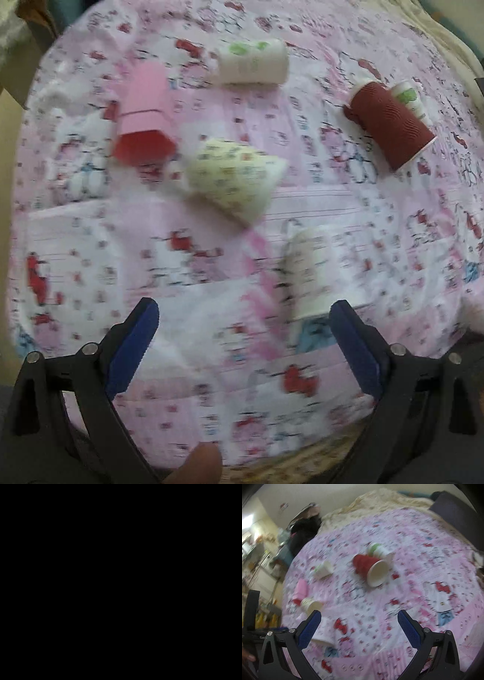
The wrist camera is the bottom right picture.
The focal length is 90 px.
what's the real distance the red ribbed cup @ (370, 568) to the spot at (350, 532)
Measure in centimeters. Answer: Roughly 46.5 cm in a straight line.
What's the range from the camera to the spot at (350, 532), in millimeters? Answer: 572 mm.
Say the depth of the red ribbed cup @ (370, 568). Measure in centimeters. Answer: I'd estimate 24.5 cm.
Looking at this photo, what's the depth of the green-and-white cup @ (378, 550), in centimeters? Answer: It's about 29.4 cm away.
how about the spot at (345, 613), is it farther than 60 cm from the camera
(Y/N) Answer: N.
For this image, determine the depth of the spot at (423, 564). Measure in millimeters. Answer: About 256 mm.
